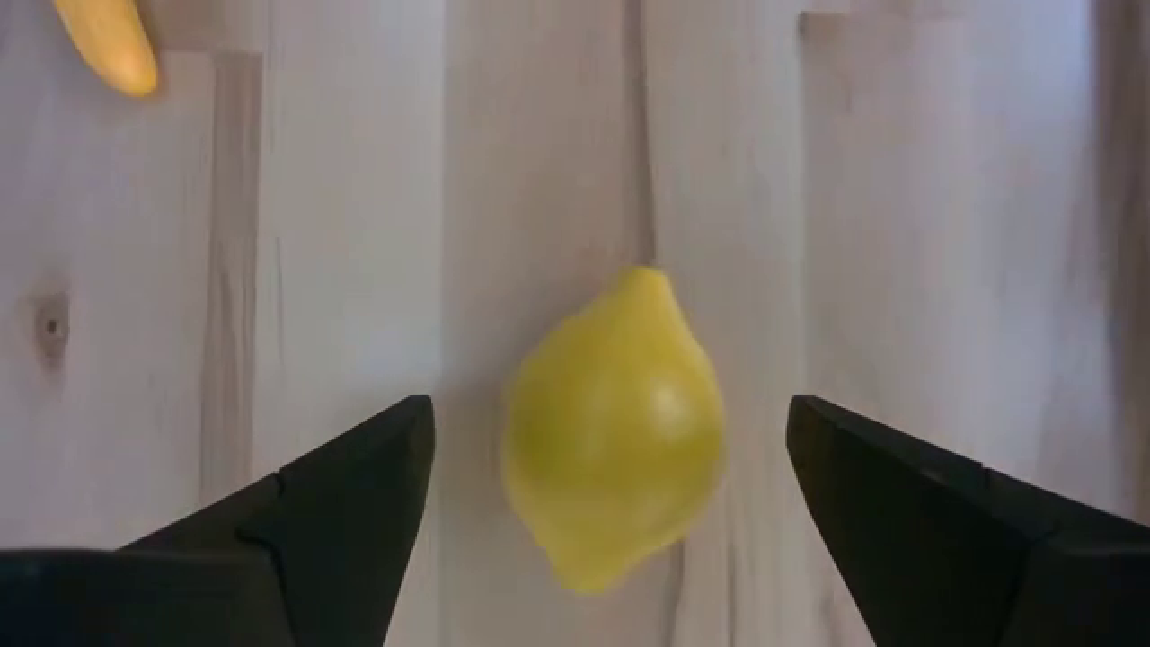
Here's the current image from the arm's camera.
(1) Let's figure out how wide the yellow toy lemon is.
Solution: 1.8 in
